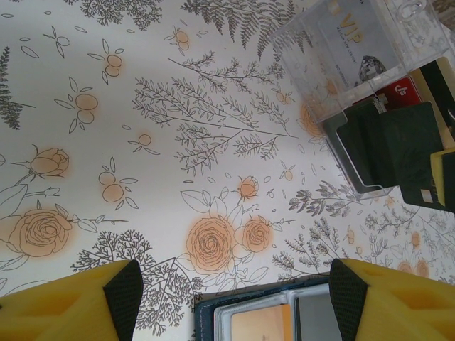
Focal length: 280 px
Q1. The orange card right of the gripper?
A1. yes

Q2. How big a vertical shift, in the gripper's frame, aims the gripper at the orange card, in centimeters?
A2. 11.8 centimetres down

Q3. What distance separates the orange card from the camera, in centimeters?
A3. 20.3 centimetres

